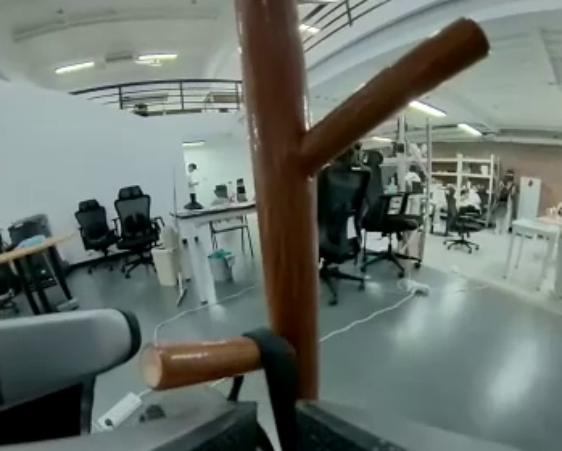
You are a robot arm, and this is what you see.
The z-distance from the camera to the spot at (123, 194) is 3.24 meters.
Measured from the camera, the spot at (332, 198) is 1.83 meters away.
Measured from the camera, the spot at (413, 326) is 1.54 meters away.
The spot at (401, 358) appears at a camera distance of 1.23 meters.
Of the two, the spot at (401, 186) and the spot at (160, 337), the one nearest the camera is the spot at (160, 337).
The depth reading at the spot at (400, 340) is 1.40 meters.
